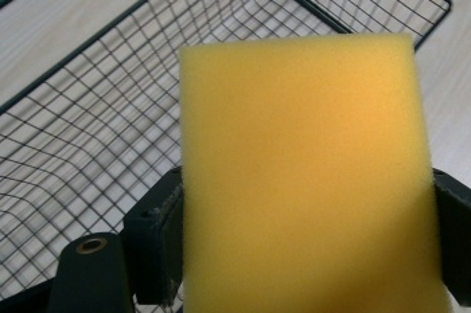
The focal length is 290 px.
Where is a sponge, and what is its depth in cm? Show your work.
Position in the image: (304, 182)
Edges: (183, 181), (432, 178)
Size in pixels = √((432 - 183)² + (181 - 178)²) = 249 px
True size ≈ 6.4 cm
Depth = focal length · true size / size in pixels = 290 · 6.4 / 249 = 7.5 cm
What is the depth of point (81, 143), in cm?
23.0
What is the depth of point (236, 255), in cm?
6.9
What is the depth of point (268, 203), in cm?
7.0
